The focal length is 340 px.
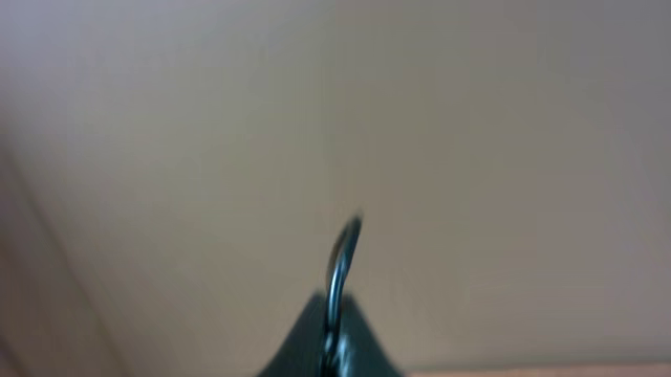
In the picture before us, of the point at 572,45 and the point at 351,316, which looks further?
the point at 572,45

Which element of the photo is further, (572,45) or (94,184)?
(94,184)

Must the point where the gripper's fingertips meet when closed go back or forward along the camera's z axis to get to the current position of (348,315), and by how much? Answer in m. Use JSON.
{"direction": "back", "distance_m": 0.018}

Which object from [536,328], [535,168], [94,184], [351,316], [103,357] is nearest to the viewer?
[351,316]

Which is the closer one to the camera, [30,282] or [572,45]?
[572,45]

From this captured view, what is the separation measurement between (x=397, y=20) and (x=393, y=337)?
0.418 meters

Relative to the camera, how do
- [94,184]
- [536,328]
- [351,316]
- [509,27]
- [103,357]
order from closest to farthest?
[351,316], [509,27], [94,184], [536,328], [103,357]

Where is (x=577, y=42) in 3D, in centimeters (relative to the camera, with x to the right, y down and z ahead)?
(24.1, -14.7, 33.5)

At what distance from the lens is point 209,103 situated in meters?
0.382

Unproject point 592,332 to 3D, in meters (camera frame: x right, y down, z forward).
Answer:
(0.358, 0.199, 0.468)

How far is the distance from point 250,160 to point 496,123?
0.282m

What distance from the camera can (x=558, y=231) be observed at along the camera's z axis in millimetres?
415

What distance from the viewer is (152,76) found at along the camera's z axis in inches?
14.74

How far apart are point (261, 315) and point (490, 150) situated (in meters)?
0.381

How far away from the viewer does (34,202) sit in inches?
17.26

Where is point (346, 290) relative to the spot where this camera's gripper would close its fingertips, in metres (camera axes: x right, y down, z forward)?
(0.015, 0.106, 0.373)

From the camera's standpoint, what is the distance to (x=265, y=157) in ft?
1.319

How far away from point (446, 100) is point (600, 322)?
0.382m

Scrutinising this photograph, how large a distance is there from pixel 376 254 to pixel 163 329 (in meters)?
0.352

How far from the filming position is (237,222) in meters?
0.438

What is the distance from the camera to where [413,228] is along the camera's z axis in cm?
42.6

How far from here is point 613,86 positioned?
34.8cm

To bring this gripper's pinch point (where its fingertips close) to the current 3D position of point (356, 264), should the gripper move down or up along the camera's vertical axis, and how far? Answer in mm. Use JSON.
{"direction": "down", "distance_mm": 66}

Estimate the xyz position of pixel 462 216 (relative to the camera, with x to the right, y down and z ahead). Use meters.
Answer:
(0.155, 0.033, 0.415)

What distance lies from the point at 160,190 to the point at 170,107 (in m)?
0.108

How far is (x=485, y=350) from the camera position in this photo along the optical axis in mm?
493

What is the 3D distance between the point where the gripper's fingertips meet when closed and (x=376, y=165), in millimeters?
312
